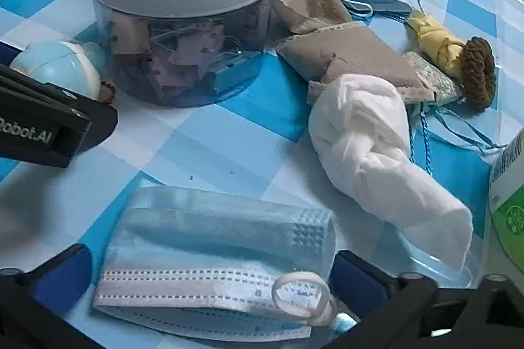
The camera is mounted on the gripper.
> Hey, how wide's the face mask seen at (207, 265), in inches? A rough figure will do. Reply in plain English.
A grasp on the face mask seen at (207, 265) requires a jaw opening of about 2in.
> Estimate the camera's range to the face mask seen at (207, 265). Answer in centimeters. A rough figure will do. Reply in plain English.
Along the camera's viewing axis, the face mask seen at (207, 265) is 12cm out.
